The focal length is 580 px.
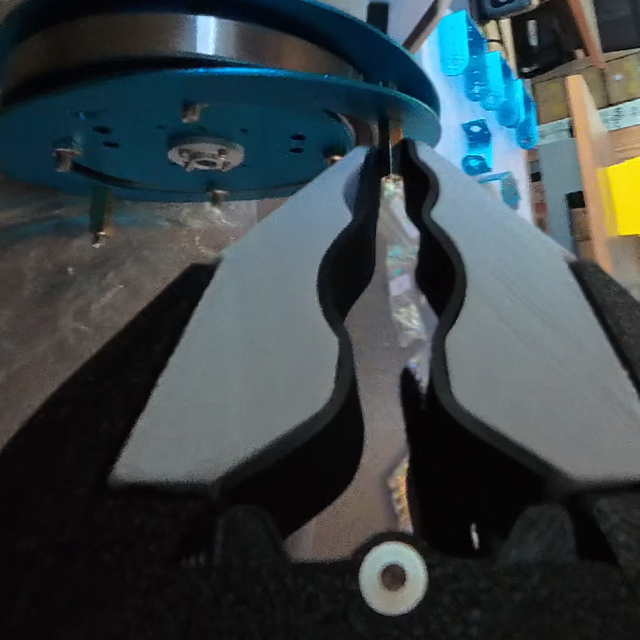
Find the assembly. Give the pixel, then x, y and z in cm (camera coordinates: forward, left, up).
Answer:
(194, 91), at (11.4, 2.5, 4.6)

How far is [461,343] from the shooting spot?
3.15 inches

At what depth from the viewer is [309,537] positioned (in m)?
0.28

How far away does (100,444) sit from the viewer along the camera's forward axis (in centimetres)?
7.6

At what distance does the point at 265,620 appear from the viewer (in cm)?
5.6

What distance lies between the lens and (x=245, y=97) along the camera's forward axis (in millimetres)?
117

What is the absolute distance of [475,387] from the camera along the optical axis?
75 mm

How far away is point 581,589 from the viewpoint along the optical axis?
0.05m

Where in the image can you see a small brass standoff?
[391, 178]
